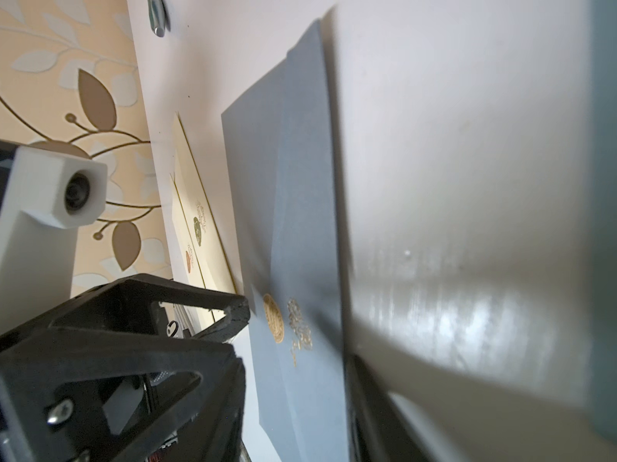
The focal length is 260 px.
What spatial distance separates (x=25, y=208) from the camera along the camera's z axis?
116 mm

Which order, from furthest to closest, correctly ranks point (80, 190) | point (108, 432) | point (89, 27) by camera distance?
point (89, 27) → point (80, 190) → point (108, 432)

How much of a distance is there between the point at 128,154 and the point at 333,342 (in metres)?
0.663

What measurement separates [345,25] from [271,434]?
230 millimetres

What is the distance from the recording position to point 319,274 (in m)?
0.103

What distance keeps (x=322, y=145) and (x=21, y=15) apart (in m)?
0.712

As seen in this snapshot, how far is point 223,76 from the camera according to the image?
141 millimetres

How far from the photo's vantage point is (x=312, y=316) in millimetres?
113

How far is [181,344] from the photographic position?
117mm

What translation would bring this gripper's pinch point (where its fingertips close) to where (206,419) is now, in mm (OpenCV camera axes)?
(-21, -3, -29)

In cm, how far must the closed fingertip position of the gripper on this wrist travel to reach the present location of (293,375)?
5.0

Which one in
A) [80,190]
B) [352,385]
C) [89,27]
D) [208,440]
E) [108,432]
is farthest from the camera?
[89,27]

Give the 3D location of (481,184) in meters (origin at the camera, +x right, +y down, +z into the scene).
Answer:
(0.034, -0.009, 0.054)

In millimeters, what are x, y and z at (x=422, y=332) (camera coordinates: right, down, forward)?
(30, 25, 72)

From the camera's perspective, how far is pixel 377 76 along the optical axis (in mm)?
65

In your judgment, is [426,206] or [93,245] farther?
[93,245]

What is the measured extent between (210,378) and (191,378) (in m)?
0.014

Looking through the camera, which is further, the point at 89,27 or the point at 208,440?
the point at 89,27

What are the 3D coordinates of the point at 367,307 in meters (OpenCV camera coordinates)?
(0.019, 0.023, 0.087)

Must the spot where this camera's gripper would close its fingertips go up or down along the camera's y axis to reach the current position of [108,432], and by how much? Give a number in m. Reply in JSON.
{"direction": "down", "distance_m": 0.035}

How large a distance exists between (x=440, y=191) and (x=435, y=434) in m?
0.063

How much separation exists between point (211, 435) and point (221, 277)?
0.166m

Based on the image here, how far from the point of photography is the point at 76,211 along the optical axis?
0.439 ft

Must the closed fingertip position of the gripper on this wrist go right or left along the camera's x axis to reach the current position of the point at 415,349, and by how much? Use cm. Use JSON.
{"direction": "right", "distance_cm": 3.5}

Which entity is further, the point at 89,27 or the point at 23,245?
the point at 89,27

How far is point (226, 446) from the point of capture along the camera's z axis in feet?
0.241

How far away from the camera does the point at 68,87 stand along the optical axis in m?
0.486
